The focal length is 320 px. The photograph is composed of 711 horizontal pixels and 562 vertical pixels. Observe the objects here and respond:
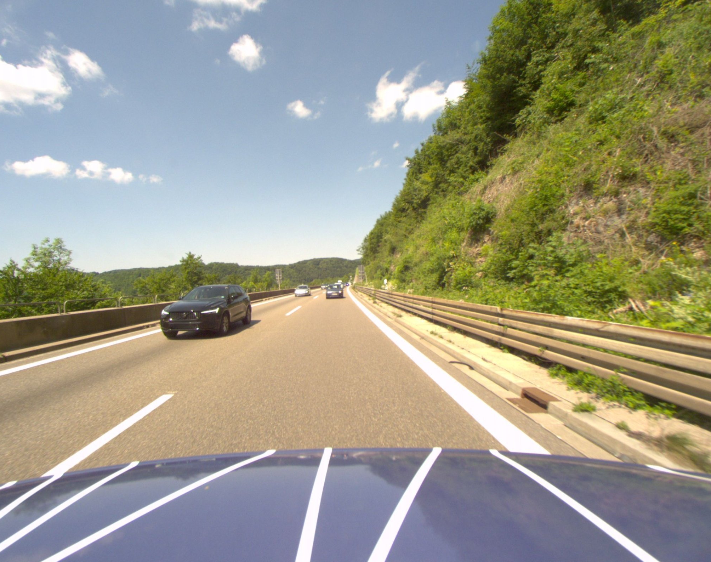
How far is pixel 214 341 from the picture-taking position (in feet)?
31.2

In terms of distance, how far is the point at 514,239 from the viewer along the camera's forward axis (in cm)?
1000

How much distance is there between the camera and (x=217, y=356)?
7.49 metres

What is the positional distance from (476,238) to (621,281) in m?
8.46

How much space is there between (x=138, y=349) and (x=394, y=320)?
8.71 metres

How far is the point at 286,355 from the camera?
737 centimetres

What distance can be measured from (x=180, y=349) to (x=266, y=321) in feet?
20.1

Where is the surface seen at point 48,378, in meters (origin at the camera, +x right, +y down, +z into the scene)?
(-6.04, 1.91, 5.76)

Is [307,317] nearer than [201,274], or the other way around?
[307,317]

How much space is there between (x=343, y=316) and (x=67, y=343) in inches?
416

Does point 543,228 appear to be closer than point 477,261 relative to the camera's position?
Yes

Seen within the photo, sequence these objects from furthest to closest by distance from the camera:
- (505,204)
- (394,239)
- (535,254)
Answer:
(394,239), (505,204), (535,254)

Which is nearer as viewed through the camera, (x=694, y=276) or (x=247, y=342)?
(x=694, y=276)

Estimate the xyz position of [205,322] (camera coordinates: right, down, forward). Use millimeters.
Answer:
(-4462, 1236, 9112)

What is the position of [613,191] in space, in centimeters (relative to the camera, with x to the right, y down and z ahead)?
(584, -204, 800)

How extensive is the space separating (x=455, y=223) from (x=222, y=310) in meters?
12.0

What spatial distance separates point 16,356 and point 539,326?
1144 cm

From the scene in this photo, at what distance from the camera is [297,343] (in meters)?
8.87

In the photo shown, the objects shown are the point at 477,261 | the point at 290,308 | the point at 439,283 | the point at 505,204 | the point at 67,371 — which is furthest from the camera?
the point at 290,308

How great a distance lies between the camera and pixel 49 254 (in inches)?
882

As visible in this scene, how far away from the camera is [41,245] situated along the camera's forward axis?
2264 centimetres

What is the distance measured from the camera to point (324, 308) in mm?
20011

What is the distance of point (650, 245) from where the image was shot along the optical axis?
6697mm
